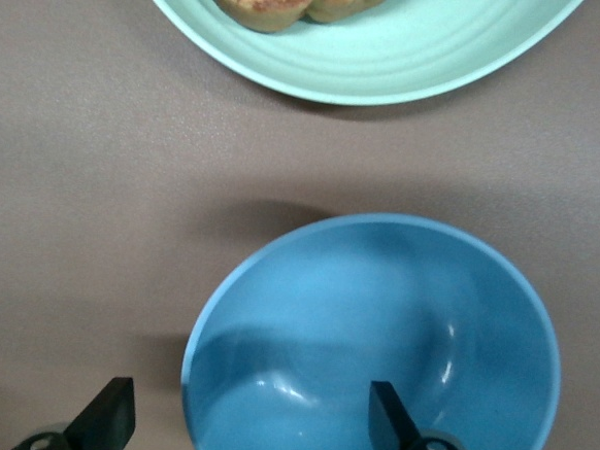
Across and up/down, how far is the blue bowl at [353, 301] from where the TCP is pointing (metres)? Reply in plain English.
=> Needs 0.046 m to the right and 0.037 m up to point at the blue bowl.
How much more must the gripper move forward for its fingers to be level with the blue bowl (metres)? Tell me briefly.
=> 0.027 m from the fingertips.
